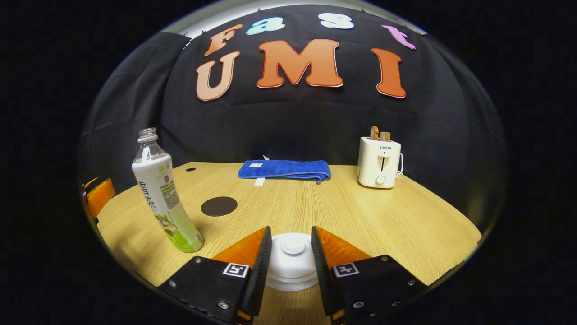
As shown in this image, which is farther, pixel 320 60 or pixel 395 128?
pixel 395 128

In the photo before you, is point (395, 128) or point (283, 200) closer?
point (283, 200)

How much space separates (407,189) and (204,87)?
101.0 cm

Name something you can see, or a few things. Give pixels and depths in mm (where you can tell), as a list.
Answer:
- white teacup lid [291,257]: 116 mm
- white toaster [379,162]: 377 mm
- bottle [164,194]
- table [360,216]: 271 mm
- folded blue cloth [284,170]: 523 mm
- dark round coaster [219,206]: 315 mm

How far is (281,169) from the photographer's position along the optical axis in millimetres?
527

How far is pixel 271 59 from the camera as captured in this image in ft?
1.55

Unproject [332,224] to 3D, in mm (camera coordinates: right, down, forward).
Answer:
(88, 130, 256)

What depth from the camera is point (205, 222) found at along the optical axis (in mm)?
247

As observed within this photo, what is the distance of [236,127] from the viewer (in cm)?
62.9

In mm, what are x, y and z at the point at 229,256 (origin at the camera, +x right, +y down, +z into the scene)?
(-43, 74, 79)

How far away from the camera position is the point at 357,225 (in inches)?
9.55

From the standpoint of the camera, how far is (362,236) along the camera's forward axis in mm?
207

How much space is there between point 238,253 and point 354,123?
0.64 meters

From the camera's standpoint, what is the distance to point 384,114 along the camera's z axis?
509 millimetres

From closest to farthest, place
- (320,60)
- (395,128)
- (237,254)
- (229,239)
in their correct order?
(237,254) → (229,239) → (320,60) → (395,128)

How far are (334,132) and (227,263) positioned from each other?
0.63 metres

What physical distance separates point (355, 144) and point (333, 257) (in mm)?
614

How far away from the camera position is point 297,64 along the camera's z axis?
478 mm
